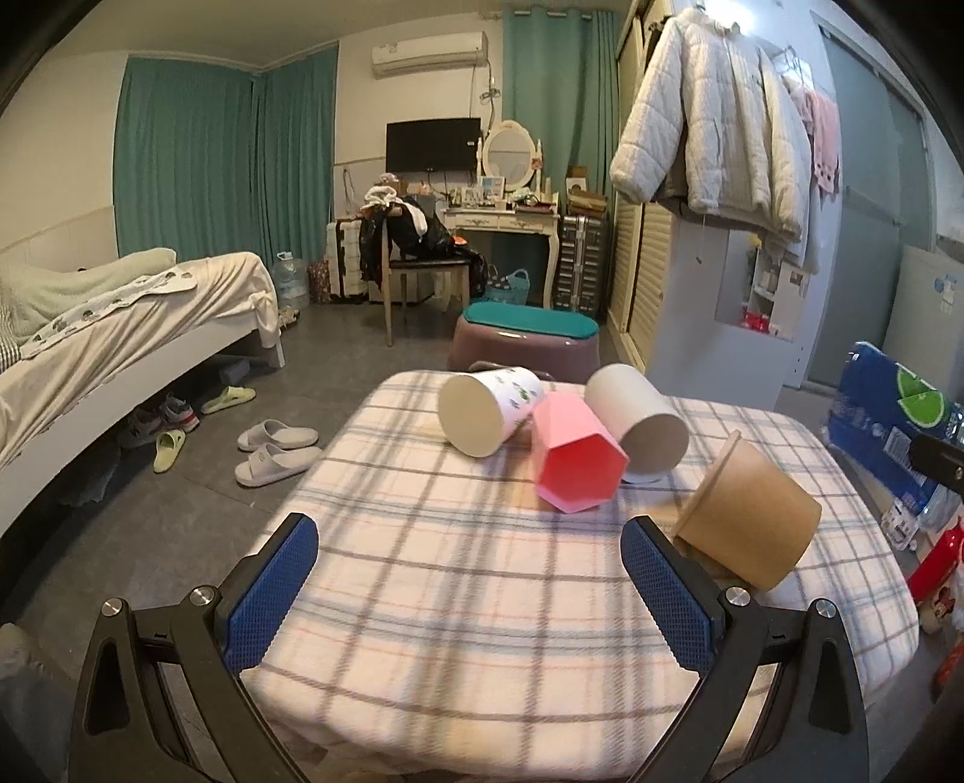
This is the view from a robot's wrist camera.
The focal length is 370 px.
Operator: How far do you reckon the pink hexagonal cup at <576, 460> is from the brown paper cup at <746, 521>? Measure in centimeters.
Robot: 12.3 cm
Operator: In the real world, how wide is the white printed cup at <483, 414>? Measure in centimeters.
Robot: 9.2 cm
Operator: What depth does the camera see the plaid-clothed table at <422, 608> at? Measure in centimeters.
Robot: 19.2 cm
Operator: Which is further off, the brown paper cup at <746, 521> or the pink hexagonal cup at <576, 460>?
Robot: the pink hexagonal cup
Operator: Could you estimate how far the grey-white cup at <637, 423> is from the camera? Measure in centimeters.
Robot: 25.7 cm
